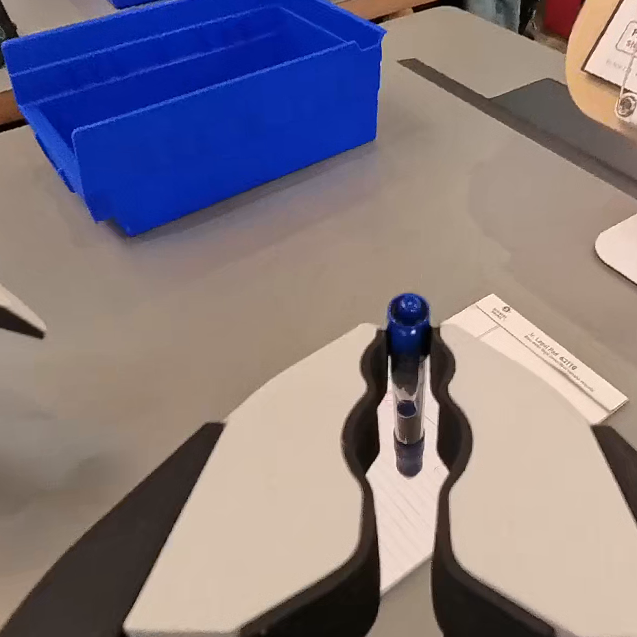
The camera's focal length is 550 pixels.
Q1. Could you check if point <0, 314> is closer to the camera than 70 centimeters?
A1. Yep.

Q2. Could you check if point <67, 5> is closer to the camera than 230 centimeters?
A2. Yep.

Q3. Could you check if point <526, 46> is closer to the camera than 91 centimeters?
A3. Yep.

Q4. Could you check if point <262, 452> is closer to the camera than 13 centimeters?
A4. Yep.

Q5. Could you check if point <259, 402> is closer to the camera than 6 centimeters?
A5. Nope.

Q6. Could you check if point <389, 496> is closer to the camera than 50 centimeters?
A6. Yep.

